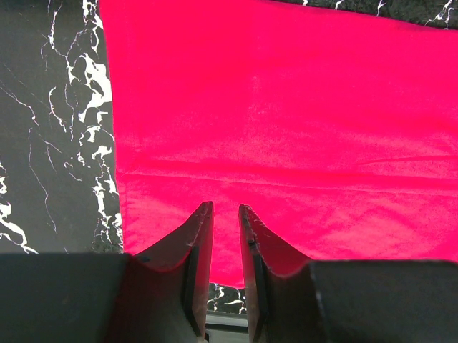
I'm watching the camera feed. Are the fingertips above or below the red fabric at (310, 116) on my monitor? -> Below.
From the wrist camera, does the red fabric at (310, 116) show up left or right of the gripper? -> Right.
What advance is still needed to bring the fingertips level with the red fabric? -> 9.9 cm.
